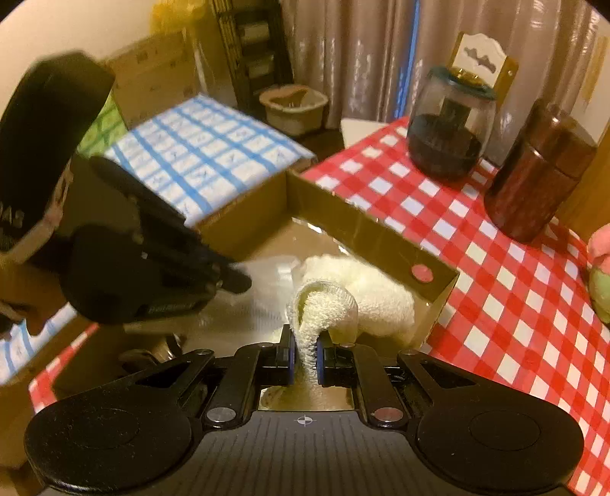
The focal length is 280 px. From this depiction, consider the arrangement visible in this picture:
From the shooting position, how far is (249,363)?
0.267ft

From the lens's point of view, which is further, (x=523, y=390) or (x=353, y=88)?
(x=353, y=88)

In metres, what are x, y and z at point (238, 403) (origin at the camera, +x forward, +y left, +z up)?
(0.060, 0.015, -0.033)

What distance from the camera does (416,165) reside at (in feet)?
1.31

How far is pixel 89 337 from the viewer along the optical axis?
19.2 cm

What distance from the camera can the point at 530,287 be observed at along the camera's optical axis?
0.942 feet

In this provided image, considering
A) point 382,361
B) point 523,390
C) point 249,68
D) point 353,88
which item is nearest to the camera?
point 382,361

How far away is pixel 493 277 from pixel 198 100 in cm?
141.9

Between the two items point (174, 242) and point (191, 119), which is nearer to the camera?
point (174, 242)

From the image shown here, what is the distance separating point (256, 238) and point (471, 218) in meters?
0.29

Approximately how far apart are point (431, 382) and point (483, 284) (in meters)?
0.29

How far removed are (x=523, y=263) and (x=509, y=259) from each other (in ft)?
0.09

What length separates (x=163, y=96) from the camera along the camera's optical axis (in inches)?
42.30

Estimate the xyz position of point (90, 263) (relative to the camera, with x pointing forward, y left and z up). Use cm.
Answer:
(9.5, 9.0, 0.0)

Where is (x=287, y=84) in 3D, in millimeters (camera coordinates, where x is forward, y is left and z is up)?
(1763, 120, 1296)

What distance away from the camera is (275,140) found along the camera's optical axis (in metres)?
0.91

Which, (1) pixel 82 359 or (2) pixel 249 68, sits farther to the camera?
(2) pixel 249 68

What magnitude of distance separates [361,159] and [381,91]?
1259 millimetres

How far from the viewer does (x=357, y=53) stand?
4.149 feet

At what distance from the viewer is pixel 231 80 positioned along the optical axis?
155.3 cm

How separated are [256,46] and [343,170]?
1.81 meters

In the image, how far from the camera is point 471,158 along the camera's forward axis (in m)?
0.35

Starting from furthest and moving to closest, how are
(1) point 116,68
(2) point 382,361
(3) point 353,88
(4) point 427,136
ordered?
(3) point 353,88 > (1) point 116,68 > (4) point 427,136 > (2) point 382,361
